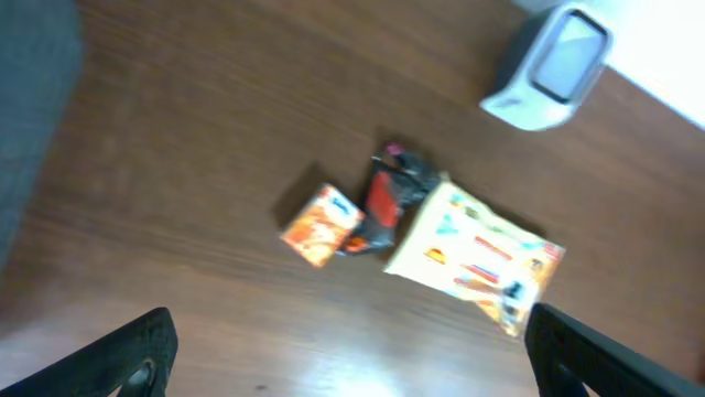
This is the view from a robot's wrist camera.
The 3D distance between the packet at (474, 259) and pixel (597, 283) comes to twenty-seven centimetres.
Between pixel (503, 293) and pixel (359, 21), the one lying at greater depth is pixel (503, 293).
Between the packet at (474, 259) and pixel (597, 283), the greater distance from the camera belongs to pixel (597, 283).
The distance from the camera to pixel (587, 151) comes out to fifty-two centimetres.
Of pixel (381, 29) and pixel (467, 311), the more distant from the viewpoint is pixel (467, 311).
The distance from pixel (587, 151) to pixel (463, 57) is twenty-five centimetres.
distance from pixel (381, 29) to pixel (503, 293) is roughly thirty-six centimetres
